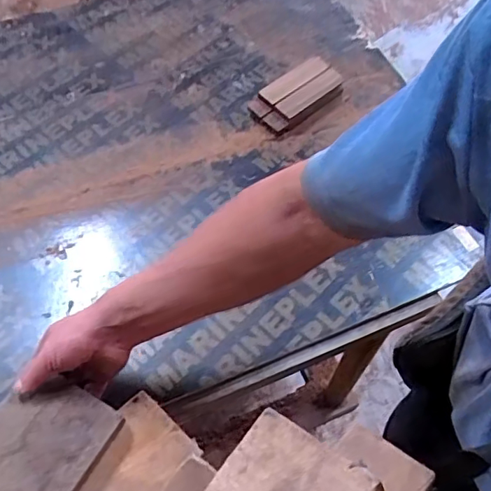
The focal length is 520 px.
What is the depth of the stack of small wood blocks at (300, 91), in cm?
84.6
